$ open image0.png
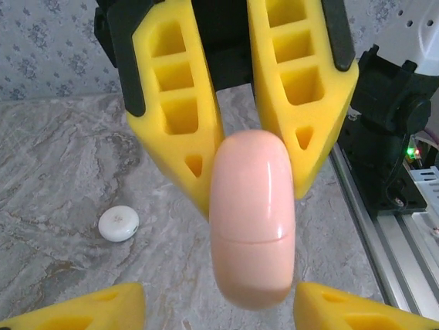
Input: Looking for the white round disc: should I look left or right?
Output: left
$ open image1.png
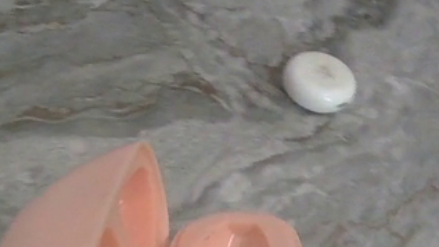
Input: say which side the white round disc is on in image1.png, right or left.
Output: right
